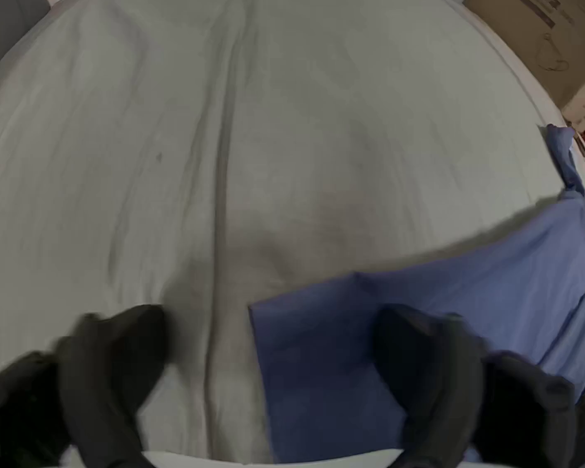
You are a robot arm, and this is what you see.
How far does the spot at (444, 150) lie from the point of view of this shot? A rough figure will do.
Roughly 13 centimetres.
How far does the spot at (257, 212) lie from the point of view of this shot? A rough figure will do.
Roughly 10 centimetres.
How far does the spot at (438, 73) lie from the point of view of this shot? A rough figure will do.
Roughly 16 centimetres.
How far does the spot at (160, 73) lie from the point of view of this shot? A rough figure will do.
Roughly 12 centimetres.
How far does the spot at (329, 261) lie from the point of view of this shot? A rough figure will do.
Roughly 10 centimetres.
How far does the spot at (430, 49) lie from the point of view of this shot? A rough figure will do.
Roughly 18 centimetres.
